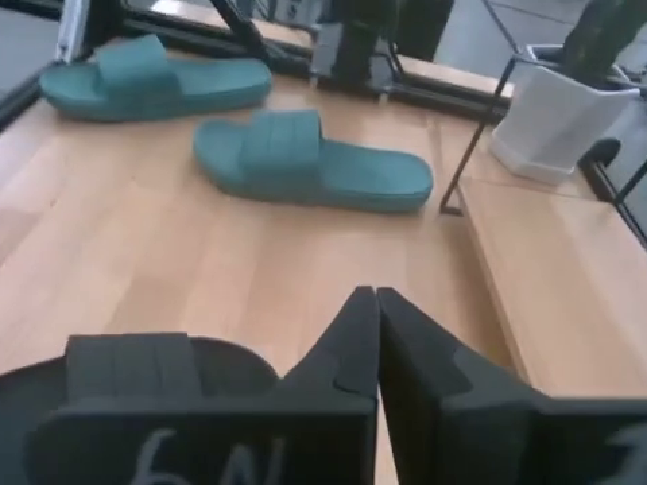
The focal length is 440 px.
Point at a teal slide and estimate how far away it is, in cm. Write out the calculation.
Position in the image: (136, 86)
Edges: (41, 92), (262, 63)
Apparent size = sqrt((262 - 41)^2 + (92 - 63)^2) = 223 px
Real size ≈ 25.3 cm
Distance = focal length * real size / apparent size = 440 * 25.3 / 223 = 49.9 cm
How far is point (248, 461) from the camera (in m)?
0.037
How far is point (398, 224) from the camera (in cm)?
47.1
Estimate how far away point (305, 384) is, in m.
0.062
